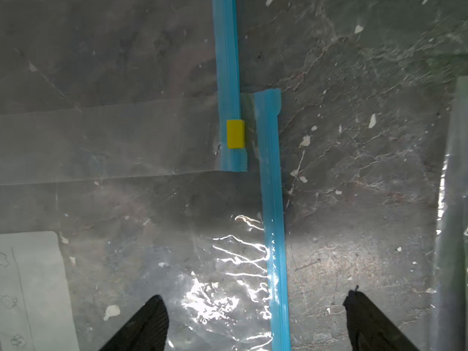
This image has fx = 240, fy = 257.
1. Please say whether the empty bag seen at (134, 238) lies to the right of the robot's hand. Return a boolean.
False
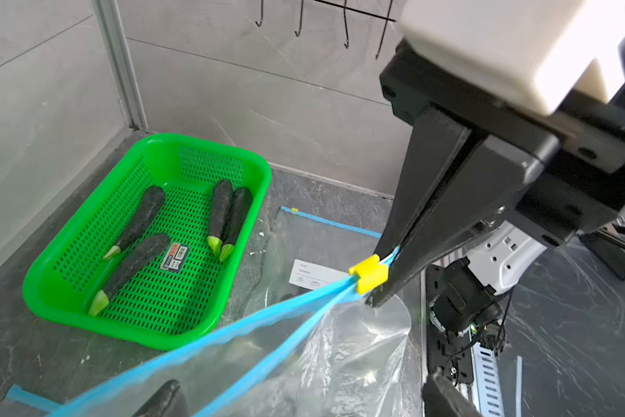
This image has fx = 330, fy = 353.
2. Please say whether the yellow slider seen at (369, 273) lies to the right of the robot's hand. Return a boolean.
True
